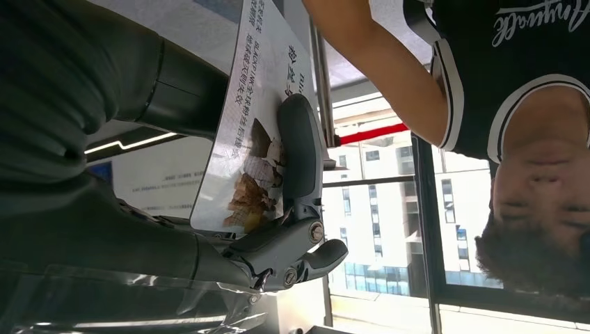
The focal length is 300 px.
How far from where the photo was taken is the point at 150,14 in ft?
6.180

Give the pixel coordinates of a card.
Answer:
[251,125]

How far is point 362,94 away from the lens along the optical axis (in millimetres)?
3626

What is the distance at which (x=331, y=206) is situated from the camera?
4.090 meters

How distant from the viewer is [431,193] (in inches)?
130.31
